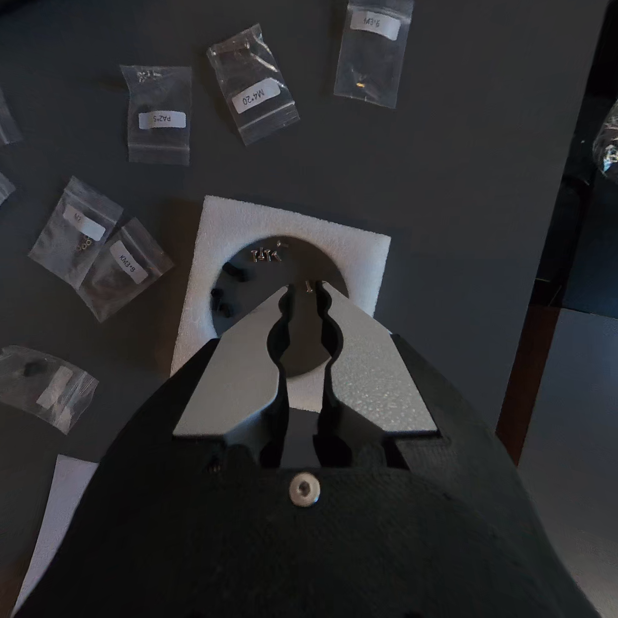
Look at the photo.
1. How do point [1, 174] and point [252, 323] compare, which is closer to the camera?
point [252, 323]
2. Report the depth value at point [373, 14].
0.161 m
3. What's the depth to point [475, 19]?
0.162 m
4. Point [392, 101] — depth?
0.166 m
